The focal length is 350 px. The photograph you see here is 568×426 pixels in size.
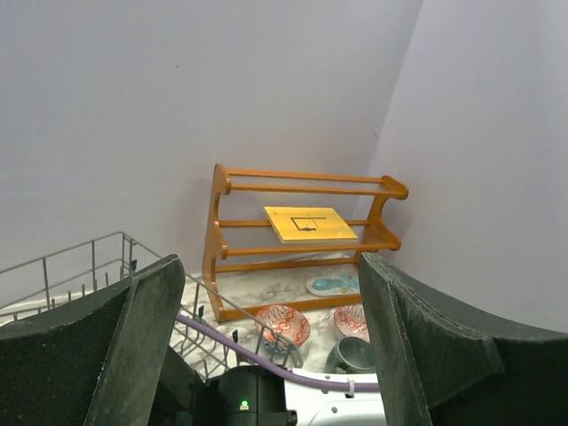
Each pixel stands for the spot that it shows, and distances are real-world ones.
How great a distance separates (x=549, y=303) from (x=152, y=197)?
0.874 meters

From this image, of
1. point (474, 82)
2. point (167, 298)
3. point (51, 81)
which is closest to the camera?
point (167, 298)

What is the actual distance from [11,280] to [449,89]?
1.056 m

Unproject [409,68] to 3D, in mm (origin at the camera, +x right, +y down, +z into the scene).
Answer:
(336, -409, 950)

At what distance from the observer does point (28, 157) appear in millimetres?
596

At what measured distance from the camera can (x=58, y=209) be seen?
0.659m

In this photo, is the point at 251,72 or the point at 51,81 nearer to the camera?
the point at 51,81

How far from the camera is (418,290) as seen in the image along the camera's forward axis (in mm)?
98

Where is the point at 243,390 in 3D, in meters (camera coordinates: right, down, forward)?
(-0.039, 0.154, 0.310)

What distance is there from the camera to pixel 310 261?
3.400ft

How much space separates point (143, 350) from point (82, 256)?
73.3 cm

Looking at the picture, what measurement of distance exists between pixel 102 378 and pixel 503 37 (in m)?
0.936

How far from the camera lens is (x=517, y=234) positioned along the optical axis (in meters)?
0.760

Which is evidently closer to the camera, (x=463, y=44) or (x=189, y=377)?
(x=189, y=377)

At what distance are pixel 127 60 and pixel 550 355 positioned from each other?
2.341 ft

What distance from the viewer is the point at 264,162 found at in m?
0.870

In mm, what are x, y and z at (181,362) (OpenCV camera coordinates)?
(-93, 128, 305)

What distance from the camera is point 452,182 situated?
88.0cm

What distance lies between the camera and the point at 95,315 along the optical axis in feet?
0.269

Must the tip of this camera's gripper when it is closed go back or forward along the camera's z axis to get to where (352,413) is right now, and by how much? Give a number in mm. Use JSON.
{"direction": "forward", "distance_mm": 152}

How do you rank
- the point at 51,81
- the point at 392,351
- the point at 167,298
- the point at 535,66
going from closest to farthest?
the point at 392,351
the point at 167,298
the point at 51,81
the point at 535,66

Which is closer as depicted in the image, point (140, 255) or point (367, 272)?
point (367, 272)

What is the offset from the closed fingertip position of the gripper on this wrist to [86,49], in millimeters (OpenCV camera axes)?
(-326, -298, 423)

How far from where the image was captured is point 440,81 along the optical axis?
87.5cm

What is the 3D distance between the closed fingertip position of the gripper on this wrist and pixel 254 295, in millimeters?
748

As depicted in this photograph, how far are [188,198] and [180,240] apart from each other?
111mm

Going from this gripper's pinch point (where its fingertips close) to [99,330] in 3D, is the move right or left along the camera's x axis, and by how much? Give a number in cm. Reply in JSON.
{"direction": "left", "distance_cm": 3.7}
